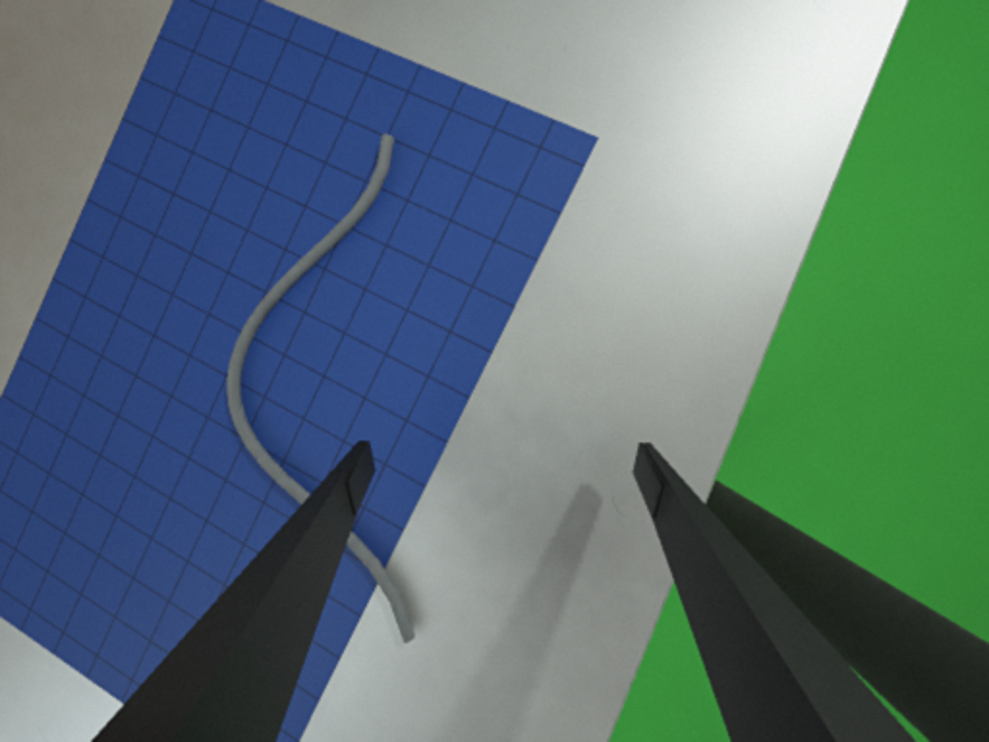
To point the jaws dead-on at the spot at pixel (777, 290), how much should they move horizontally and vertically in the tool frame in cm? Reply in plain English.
Lining the jaws up with the spot at pixel (777, 290) requires a translation of 11.8 cm to the right and 5.6 cm up.
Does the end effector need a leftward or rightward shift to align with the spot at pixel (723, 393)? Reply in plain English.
Measured against the claw, the spot at pixel (723, 393) lies right.
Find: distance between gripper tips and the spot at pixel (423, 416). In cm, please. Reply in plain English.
From the fingertips, the distance to the spot at pixel (423, 416) comes to 4.8 cm.
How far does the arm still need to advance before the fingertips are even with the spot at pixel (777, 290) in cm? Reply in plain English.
The gripper's remaining advance to be level with the spot at pixel (777, 290) is 4.4 cm.
